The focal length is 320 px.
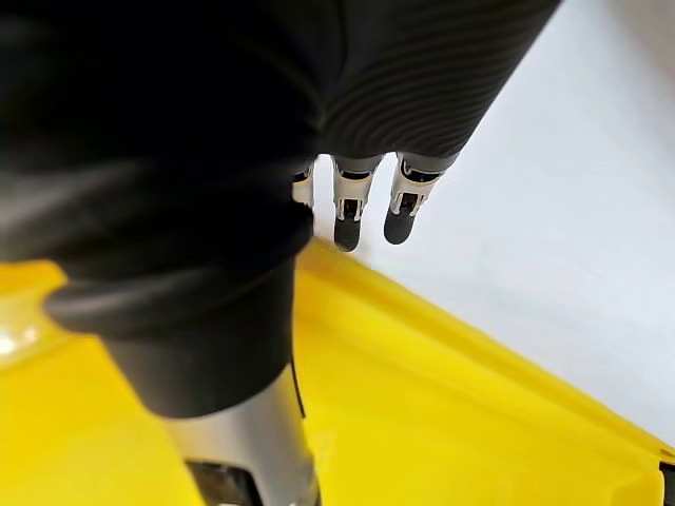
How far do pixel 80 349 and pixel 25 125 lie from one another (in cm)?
13.0

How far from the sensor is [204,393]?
58 millimetres

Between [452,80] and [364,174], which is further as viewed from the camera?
[364,174]

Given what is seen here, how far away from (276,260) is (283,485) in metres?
0.052

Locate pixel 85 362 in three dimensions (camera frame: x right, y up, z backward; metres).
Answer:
(-0.102, -0.041, -0.133)

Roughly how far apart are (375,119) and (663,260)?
1.426ft

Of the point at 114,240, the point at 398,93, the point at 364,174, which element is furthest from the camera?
the point at 364,174

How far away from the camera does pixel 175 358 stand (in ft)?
0.179

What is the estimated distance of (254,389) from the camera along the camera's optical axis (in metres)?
0.062

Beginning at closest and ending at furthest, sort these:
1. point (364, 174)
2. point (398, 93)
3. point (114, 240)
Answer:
point (114, 240)
point (398, 93)
point (364, 174)

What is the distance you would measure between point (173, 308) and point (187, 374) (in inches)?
0.56

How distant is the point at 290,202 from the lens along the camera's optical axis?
0.199 ft

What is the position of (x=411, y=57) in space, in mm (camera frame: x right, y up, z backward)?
(15, 37, -57)

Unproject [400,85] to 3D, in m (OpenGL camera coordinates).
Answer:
(0.014, 0.036, -0.064)

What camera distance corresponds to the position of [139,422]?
5.33 inches

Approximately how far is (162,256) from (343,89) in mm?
46

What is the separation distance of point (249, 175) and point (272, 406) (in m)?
0.046

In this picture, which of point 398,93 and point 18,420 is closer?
point 398,93

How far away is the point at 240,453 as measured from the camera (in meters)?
0.064

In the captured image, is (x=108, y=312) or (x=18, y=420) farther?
(x=18, y=420)

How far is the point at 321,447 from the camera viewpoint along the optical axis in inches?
6.28

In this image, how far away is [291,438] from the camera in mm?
71

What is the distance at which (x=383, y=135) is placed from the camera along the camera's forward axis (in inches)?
3.08
